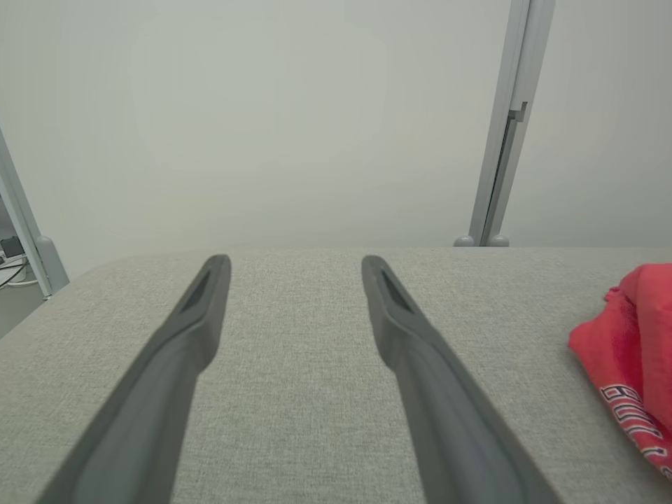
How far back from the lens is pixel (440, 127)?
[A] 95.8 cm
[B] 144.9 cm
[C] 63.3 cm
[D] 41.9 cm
C
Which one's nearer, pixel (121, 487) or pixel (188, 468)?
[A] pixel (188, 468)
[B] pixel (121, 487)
B
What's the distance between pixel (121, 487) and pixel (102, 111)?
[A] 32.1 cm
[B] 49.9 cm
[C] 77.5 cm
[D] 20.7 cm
C
